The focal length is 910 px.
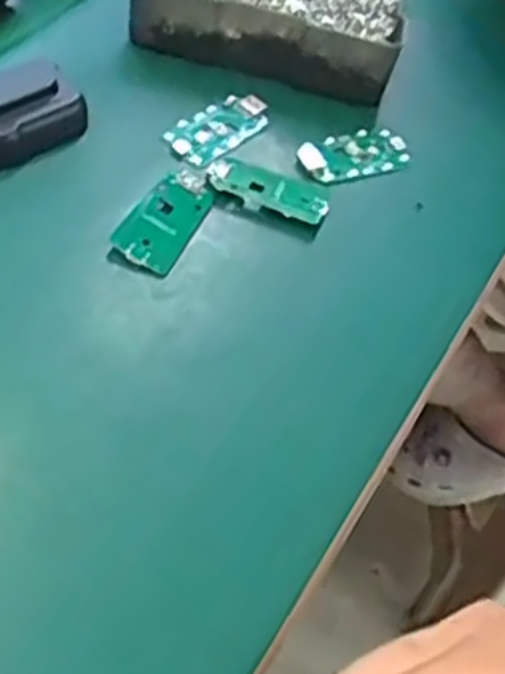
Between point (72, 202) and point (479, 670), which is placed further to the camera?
point (72, 202)

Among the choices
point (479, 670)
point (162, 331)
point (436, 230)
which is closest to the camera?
point (479, 670)

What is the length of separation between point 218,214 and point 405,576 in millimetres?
783

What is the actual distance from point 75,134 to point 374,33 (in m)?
0.19

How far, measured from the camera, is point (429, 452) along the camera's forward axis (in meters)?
1.02

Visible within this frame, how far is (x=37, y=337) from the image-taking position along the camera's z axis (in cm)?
40.9

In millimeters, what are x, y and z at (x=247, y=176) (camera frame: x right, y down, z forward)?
(-2, -85, 476)

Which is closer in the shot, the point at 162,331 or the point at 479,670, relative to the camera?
the point at 479,670

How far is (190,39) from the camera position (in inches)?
20.71

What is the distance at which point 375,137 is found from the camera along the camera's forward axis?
0.52m

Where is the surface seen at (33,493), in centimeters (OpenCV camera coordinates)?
(-8.6, 6.1, 36.4)

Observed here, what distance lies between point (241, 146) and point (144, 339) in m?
0.14

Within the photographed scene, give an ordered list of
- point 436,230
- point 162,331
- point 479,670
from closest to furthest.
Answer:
point 479,670, point 162,331, point 436,230

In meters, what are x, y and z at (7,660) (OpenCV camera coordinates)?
(-0.087, 0.113, 0.333)

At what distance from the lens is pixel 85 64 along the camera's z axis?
1.689ft

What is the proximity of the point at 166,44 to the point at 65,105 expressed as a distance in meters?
0.09

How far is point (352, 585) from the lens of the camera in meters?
1.15

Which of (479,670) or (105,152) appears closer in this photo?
(479,670)

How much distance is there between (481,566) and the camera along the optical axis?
1.08 metres

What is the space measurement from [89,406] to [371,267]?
0.527 feet

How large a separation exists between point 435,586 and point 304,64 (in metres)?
0.76

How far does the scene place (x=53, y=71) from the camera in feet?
1.58

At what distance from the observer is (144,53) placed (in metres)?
0.54
